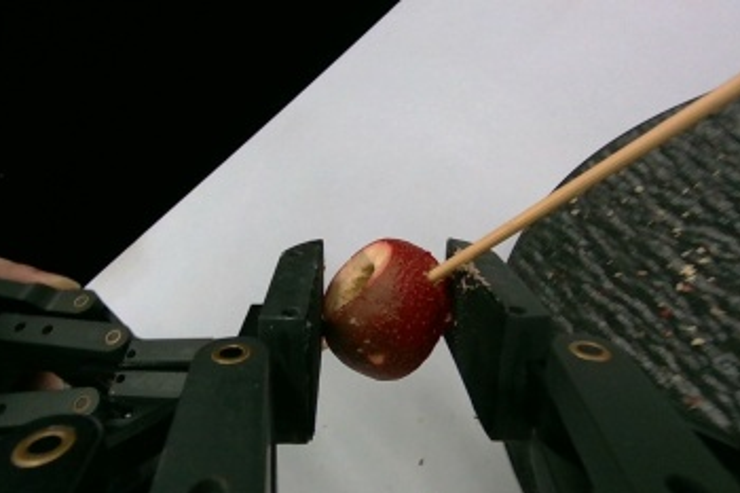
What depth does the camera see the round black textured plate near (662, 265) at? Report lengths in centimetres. 16 centimetres
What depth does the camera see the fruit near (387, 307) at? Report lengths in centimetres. 9 centimetres
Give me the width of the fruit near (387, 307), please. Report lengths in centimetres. 3 centimetres
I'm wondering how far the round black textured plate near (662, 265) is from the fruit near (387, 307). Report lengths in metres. 0.12 metres
